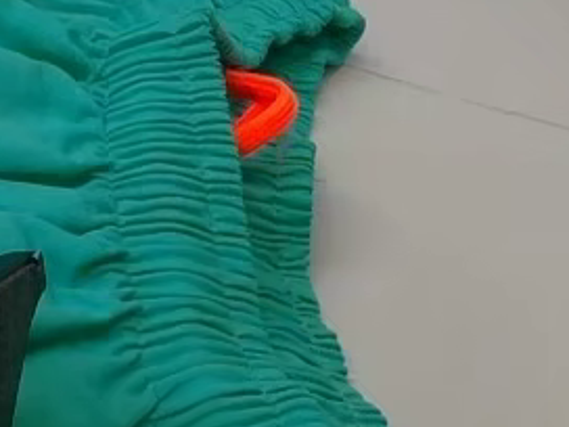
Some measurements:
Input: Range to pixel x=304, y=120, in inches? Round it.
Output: It's about 9 in away.
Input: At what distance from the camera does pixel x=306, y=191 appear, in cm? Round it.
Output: Estimated at 20 cm.
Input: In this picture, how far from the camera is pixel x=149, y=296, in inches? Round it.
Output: Maybe 6 in.
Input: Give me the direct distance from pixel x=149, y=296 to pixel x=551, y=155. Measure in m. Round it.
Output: About 0.16 m, straight-line.
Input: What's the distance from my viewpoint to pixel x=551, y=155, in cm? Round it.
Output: Somewhere near 26 cm.
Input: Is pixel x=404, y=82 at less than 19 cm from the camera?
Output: No.
